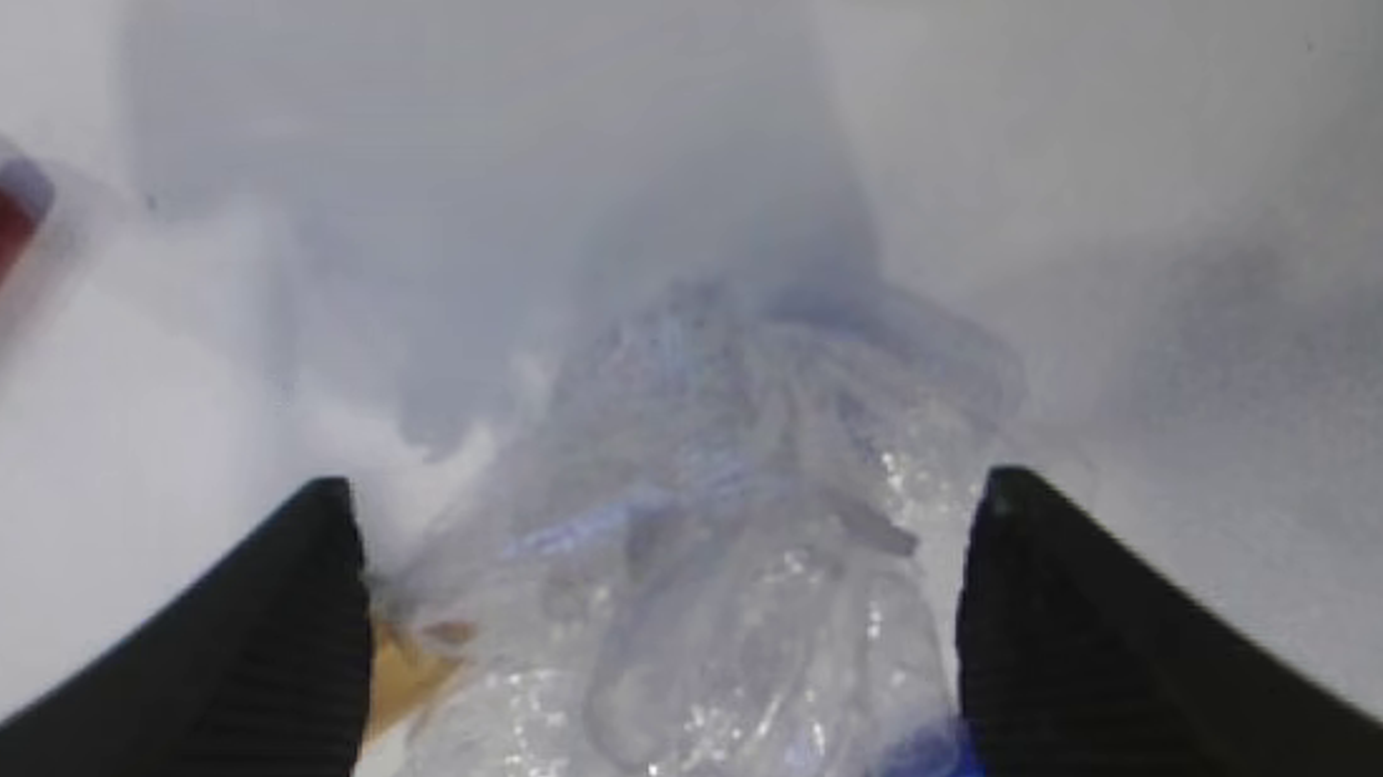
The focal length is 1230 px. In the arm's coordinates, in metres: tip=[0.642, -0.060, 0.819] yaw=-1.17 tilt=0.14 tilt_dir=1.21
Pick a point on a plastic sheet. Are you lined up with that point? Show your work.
Plastic sheet: pixel (715, 624)
Spot straight below the gripper: (672, 403)
Error right in the image ≈ 0.005 m
Error up in the image ≈ -0.028 m
Image right, in the arm's axes = (cos(yaw), sin(yaw)) = (cos(-1.17), sin(-1.17)) = (0.390, -0.921)
Image up, in the arm's axes = (-sin(yaw), cos(yaw)) = (0.921, 0.390)
Move = error right * image right + error up * image up = 0.005 * (0.390, -0.921) + (-0.028) * (0.921, 0.390) = (-0.024, -0.016) m
Target = tip + move = (0.642, -0.060) + (-0.024, -0.016) = (0.618, -0.076) m
Distance to move = sqrt((-0.024)^2 + (-0.016)^2) = 0.029 m
Lined up (within 0.02 m)? 0.029 >= 0.02, so no
